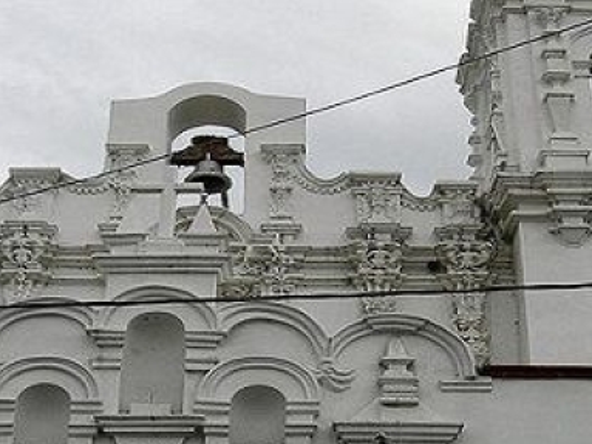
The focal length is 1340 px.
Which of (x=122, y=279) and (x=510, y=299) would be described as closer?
(x=122, y=279)

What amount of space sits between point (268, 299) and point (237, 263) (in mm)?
7367

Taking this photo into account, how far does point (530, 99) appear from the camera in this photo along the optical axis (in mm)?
22007

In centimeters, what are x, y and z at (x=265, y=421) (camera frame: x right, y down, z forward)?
(-29, 186, 1259)

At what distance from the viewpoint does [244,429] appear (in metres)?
12.6

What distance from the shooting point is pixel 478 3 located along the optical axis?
79.0 ft

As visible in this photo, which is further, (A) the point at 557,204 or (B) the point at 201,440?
(A) the point at 557,204

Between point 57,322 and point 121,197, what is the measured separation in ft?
26.7

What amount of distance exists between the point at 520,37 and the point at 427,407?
1165 cm

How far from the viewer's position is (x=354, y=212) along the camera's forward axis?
2092 cm

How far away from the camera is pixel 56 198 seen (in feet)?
68.4

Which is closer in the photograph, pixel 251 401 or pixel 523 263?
pixel 251 401

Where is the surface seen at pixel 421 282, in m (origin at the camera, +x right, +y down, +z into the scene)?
(1.91, 0.92, 20.45)

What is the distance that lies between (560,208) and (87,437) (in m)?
10.2

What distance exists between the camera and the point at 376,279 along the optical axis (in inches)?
791

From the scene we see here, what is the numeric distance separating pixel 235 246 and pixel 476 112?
23.2ft

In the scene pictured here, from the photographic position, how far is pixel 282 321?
1267 cm

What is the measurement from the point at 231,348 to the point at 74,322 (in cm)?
149

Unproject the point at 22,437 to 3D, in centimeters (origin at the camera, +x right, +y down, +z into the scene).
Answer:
(-255, 200, 1257)

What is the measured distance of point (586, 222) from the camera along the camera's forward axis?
20.3 metres

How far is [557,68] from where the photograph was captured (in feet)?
72.3
